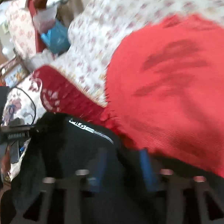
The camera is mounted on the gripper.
Q: What's the depth to the spot at (179,111), in cm? Round it. Write numbers in words.
A: Eleven centimetres.
Q: If I drew a straight line from the blue bag at (57,39) to the spot at (180,86), how long would it be, in cm? Round it. Write numbers in words.
A: Ninety centimetres.
Q: Compare the depth of the spot at (83,45) and the blue bag at (57,39). Which is farther?
A: The blue bag at (57,39).
Q: Quick one: the spot at (210,101) or the spot at (136,136), which is farther out from the camera?
A: The spot at (136,136).
Q: Can you tell how far the spot at (180,86) is from the camera, in cm? Round it. Write numbers in words.
A: Eleven centimetres.
Q: Depth reading at the spot at (56,110), in cm? Round it. Write numbers in words.
A: Thirty-three centimetres.
Q: So how far away from us is the spot at (209,125) in this picture, in cm? Round it. Write numbers in words.
A: Eight centimetres.
